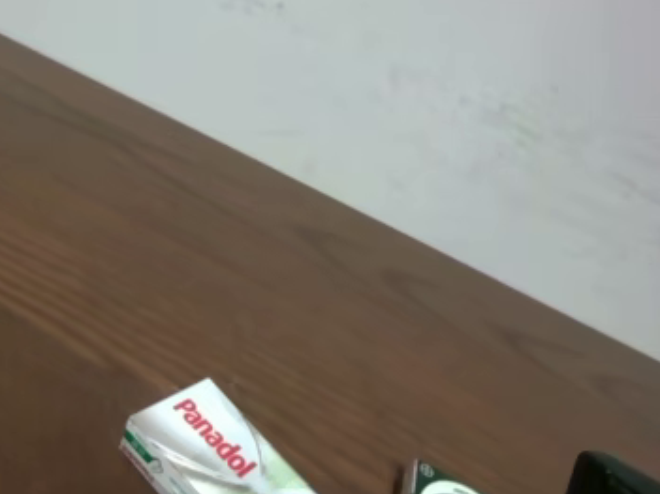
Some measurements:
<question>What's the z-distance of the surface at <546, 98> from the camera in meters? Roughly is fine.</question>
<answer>0.57 metres</answer>
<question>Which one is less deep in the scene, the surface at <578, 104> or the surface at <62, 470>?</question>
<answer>The surface at <62, 470></answer>
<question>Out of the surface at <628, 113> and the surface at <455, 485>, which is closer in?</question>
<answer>The surface at <455, 485></answer>
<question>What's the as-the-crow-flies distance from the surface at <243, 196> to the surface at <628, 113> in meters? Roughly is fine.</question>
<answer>0.34 metres</answer>
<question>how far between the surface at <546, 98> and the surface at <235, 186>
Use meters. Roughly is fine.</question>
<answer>0.29 metres</answer>
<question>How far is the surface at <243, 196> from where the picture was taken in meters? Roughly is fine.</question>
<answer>0.55 metres</answer>
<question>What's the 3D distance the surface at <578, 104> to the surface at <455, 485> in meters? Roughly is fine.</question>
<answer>0.38 metres</answer>
